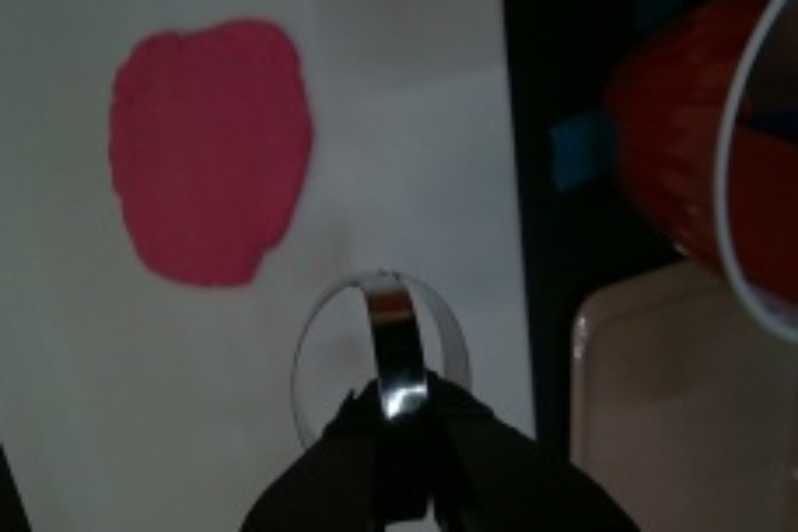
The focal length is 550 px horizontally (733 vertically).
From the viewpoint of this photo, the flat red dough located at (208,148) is 255 mm away.
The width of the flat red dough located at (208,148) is 92 mm.
